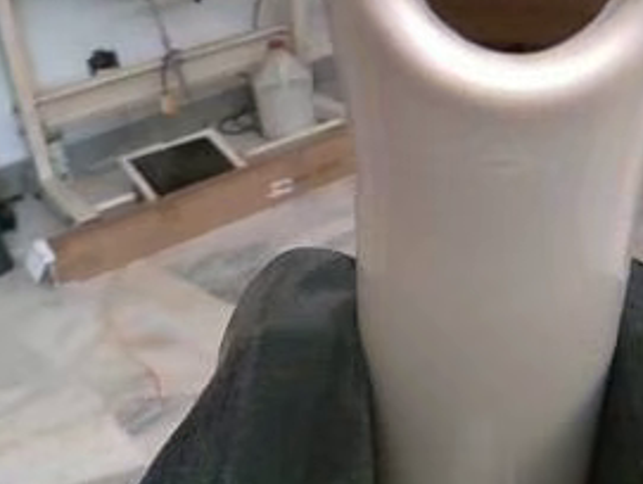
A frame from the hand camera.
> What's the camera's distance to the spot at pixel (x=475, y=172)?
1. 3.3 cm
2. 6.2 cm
2
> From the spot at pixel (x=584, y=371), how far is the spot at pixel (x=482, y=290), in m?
0.013 m.
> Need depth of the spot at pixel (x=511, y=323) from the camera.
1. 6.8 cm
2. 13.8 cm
1
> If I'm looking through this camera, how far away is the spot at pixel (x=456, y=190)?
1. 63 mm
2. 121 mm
1
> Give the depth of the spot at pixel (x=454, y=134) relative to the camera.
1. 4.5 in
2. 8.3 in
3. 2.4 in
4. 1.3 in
3
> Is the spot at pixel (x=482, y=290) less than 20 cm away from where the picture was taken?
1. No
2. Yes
2
